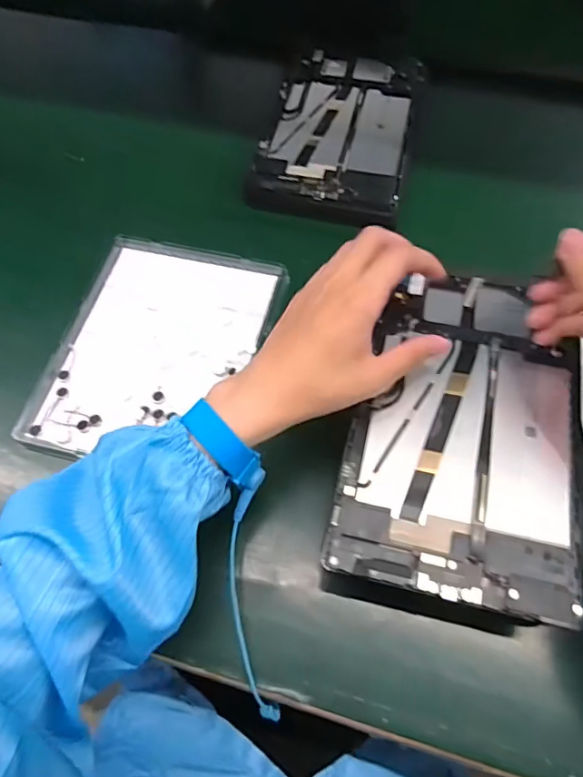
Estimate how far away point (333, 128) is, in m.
0.536
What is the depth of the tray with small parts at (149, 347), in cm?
43.1
